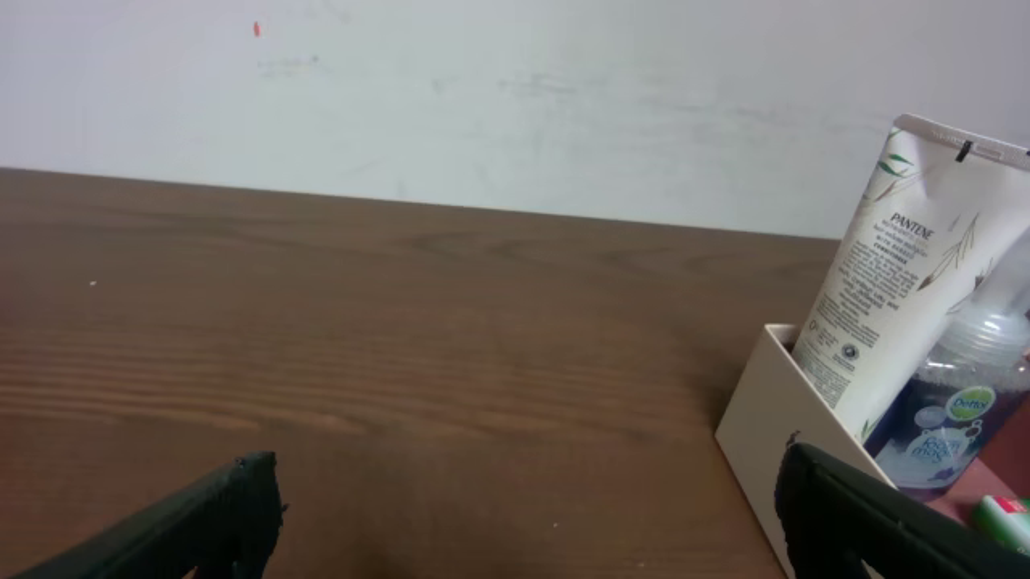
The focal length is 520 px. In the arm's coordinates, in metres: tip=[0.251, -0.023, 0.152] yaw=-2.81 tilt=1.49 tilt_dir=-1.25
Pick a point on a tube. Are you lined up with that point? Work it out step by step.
Tube: at (942, 214)
Spot straight below the gripper: below the image
Error right in the image: about 0.177 m
Error up in the image: about 0.138 m
Image right, in the arm's axes = (cos(yaw), sin(yaw)) = (cos(-2.81), sin(-2.81)) = (-0.946, -0.326)
Image up, in the arm's axes = (-sin(yaw), cos(yaw)) = (0.326, -0.946)
Move = error right * image right + error up * image up = 0.177 * (-0.946, -0.326) + 0.138 * (0.326, -0.946) = (-0.122, -0.188) m
Target = tip + move = (0.251, -0.023) + (-0.122, -0.188) = (0.129, -0.211) m
Length of the move = sqrt((-0.122)^2 + (-0.188)^2) = 0.224 m
Lined up (within 0.02 m)? 0.224 >= 0.02, so no
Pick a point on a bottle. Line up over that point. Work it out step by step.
Bottle: at (968, 388)
Spot straight below the gripper: below the image
Error right in the image: about 0.242 m
Error up in the image: about 0.135 m
Image right, in the arm's axes = (cos(yaw), sin(yaw)) = (cos(-2.81), sin(-2.81)) = (-0.946, -0.326)
Image up, in the arm's axes = (-sin(yaw), cos(yaw)) = (0.326, -0.946)
Move = error right * image right + error up * image up = 0.242 * (-0.946, -0.326) + 0.135 * (0.326, -0.946) = (-0.185, -0.207) m
Target = tip + move = (0.251, -0.023) + (-0.185, -0.207) = (0.066, -0.230) m
Length of the move = sqrt((-0.185)^2 + (-0.207)^2) = 0.278 m
Already lined up (within 0.02 m)? 0.278 >= 0.02, so no
